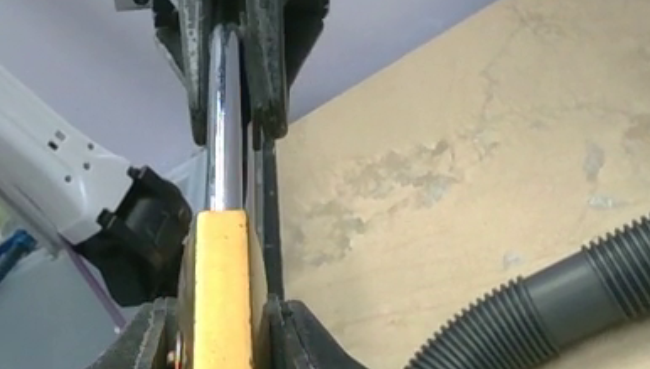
Say the depth of point [563, 74]. Reply in plain English.
Approximately 62.3cm.
Say the depth of point [642, 196]. Reply in plain English.
Approximately 49.2cm.
Say the depth of point [627, 295]. Reply in plain English.
Approximately 41.2cm.
Say the depth of point [527, 37]. Reply in plain English.
Approximately 69.0cm.
Say the depth of point [612, 292]. Reply in plain English.
Approximately 41.1cm.
